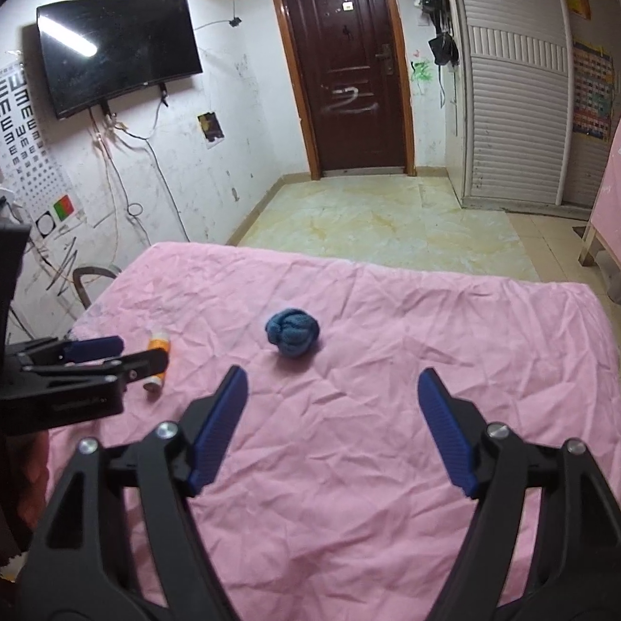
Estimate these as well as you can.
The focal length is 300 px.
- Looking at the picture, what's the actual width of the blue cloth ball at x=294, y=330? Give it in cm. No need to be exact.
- The estimated width of the blue cloth ball at x=294, y=330 is 3 cm.
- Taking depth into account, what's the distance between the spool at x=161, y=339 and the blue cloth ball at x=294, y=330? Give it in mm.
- From the spool at x=161, y=339 to the blue cloth ball at x=294, y=330 it is 132 mm.
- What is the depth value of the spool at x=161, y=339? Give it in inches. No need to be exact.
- Looking through the camera, the spool at x=161, y=339 is about 9 in away.
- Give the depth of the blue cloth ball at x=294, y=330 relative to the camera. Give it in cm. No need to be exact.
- The camera is separated from the blue cloth ball at x=294, y=330 by 20 cm.
